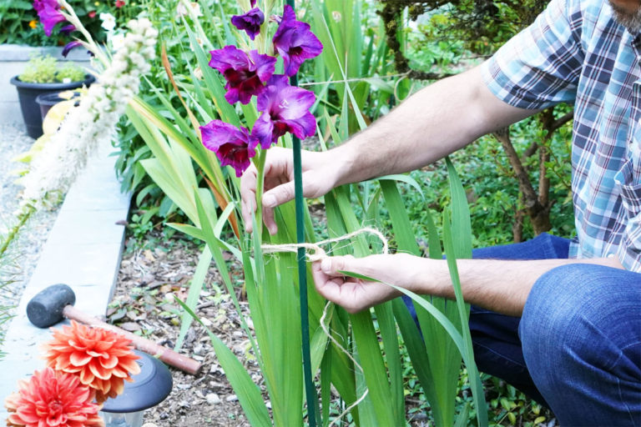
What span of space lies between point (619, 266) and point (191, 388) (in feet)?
3.61

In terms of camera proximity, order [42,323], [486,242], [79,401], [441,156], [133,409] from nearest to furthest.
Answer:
1. [79,401]
2. [133,409]
3. [441,156]
4. [42,323]
5. [486,242]

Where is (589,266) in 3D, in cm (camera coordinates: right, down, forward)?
(45, 9, 110)

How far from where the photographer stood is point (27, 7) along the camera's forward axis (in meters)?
4.31

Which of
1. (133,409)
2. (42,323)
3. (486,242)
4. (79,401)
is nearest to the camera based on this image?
(79,401)

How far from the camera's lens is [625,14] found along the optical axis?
1175mm

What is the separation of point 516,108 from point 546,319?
633mm

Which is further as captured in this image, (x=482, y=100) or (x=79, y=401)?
(x=482, y=100)

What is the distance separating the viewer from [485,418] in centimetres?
110

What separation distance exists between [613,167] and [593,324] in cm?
47

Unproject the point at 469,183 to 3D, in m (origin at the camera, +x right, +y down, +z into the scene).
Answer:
(0.63, -0.13, 2.76)

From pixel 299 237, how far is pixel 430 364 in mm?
386

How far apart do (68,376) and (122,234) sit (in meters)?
1.63

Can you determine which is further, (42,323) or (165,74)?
(165,74)

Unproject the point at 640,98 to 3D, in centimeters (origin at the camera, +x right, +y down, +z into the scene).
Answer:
(62, -22, 126)

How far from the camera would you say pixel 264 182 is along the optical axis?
1.33 meters

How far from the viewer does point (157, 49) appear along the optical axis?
8.96ft

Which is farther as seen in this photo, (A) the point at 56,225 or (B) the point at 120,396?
(A) the point at 56,225

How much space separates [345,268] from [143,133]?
2.89ft

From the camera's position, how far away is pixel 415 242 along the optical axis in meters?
1.27

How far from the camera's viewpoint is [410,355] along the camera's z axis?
4.17 feet

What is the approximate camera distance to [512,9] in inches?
75.8

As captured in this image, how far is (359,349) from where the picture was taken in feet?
3.91
